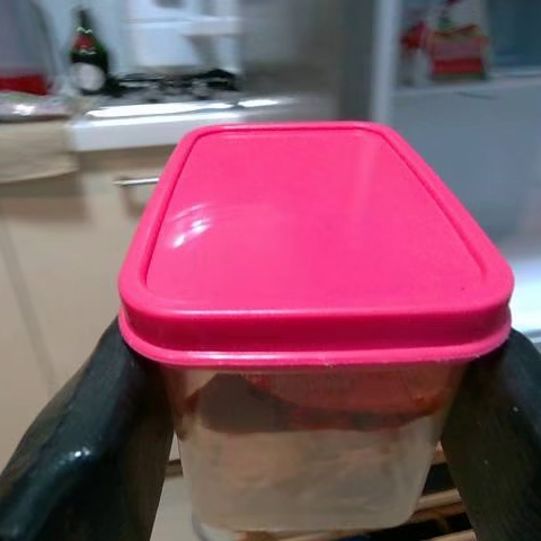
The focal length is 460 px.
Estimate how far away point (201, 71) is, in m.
0.91
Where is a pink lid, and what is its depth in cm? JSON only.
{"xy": [294, 245], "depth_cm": 8.0}
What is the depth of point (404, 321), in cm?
6.4
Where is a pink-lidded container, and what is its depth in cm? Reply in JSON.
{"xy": [315, 292], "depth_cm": 6.7}
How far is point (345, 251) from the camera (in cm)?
7.8
